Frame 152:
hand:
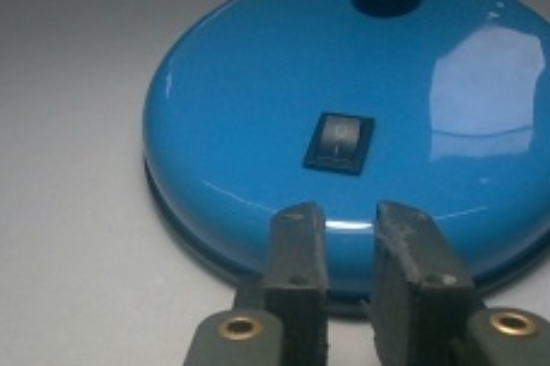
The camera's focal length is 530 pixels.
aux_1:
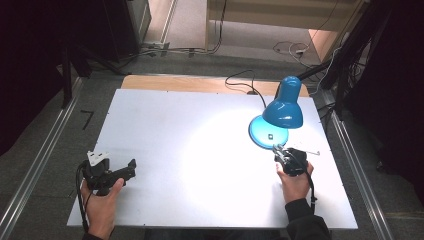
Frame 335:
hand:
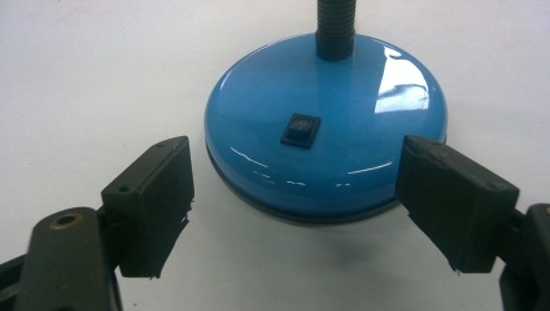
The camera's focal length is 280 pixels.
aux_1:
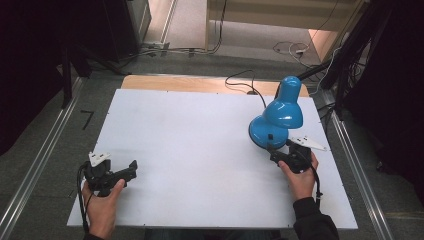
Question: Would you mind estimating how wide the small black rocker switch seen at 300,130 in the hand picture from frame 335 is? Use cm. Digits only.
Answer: 1.4

